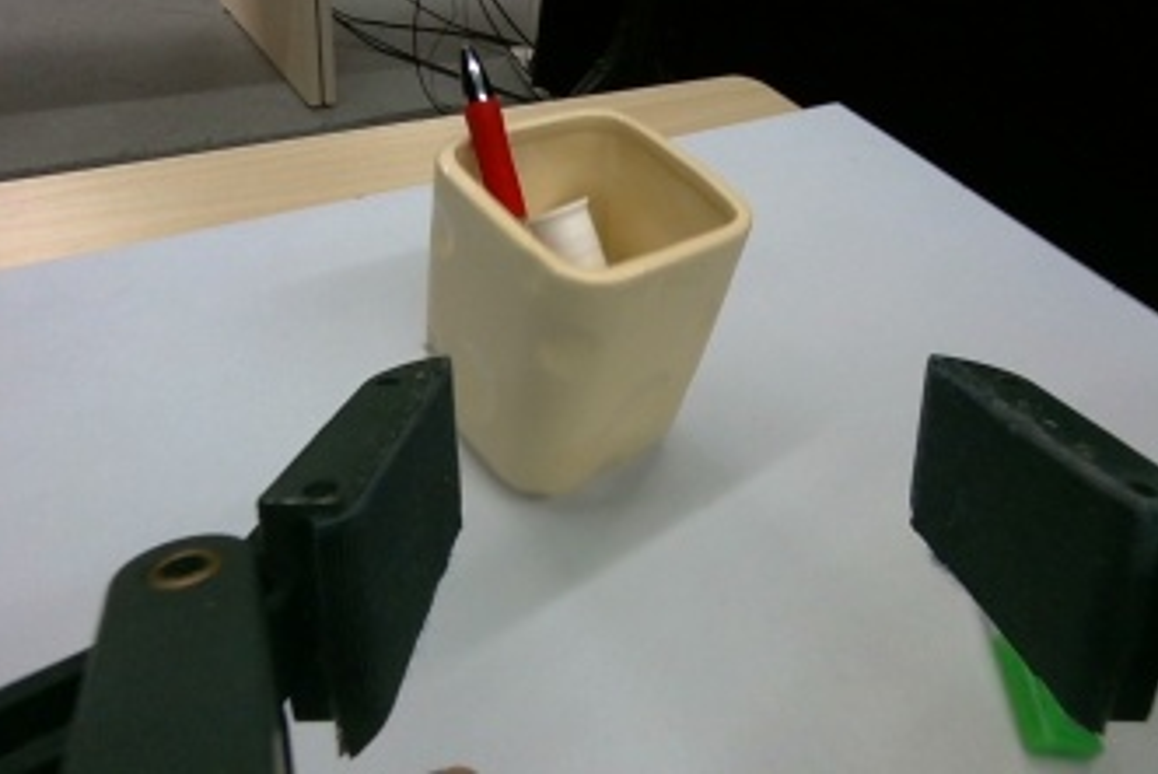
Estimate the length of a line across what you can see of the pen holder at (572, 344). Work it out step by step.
True size ≈ 13.6 cm
Edge pixels: (492, 468), (622, 117)
Apparent size = √((622 - 492)² + (468 - 117)²) = 374 px
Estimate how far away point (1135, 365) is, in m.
0.431
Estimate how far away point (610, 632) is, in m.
0.255
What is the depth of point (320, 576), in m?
0.067
